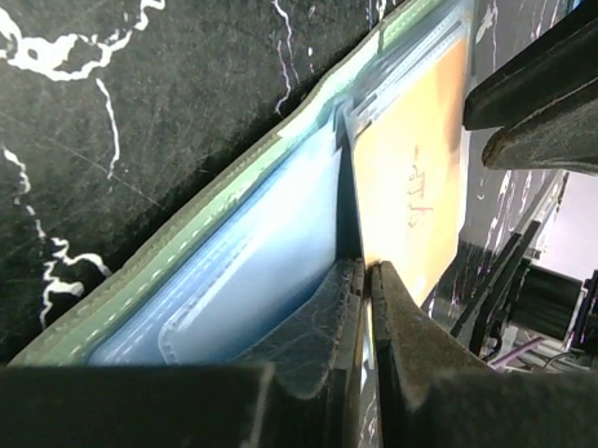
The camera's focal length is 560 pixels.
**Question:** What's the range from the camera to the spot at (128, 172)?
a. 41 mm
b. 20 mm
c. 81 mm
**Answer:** c

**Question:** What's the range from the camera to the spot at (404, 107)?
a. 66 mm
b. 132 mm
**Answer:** b

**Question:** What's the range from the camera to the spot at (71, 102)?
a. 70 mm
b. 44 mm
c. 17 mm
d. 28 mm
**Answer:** a

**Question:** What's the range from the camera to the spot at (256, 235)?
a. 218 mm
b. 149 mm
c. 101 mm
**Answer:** c

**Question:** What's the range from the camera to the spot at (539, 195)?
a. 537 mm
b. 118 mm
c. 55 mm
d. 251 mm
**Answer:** a

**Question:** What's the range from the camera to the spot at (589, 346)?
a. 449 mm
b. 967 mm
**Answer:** a

